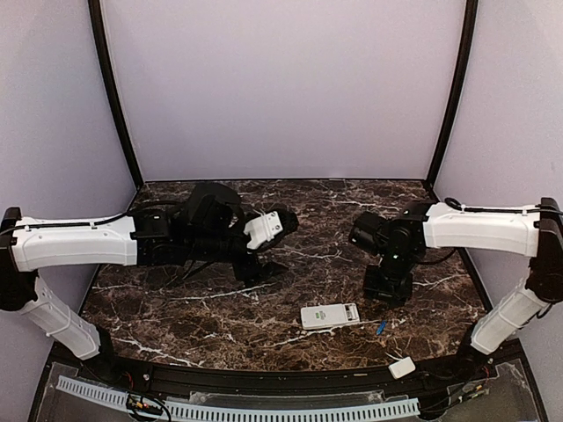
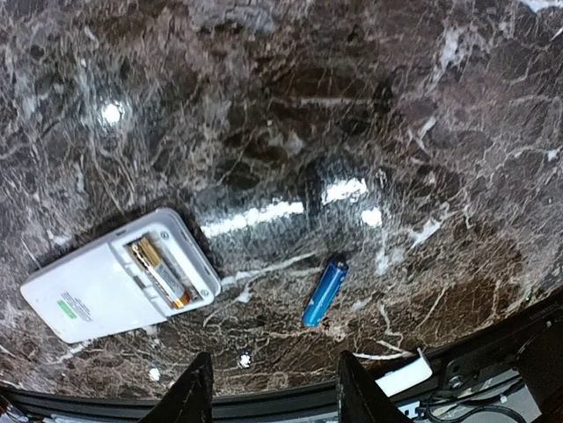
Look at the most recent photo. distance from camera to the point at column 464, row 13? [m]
Around 0.095 m.
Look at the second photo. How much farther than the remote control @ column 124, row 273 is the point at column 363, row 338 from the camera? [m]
Around 0.043 m.
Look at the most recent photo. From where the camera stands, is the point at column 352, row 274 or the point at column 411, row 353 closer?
The point at column 352, row 274.
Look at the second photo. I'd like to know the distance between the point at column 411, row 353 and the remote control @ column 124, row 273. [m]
Around 0.197 m.
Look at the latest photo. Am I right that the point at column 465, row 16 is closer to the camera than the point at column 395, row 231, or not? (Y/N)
Y.
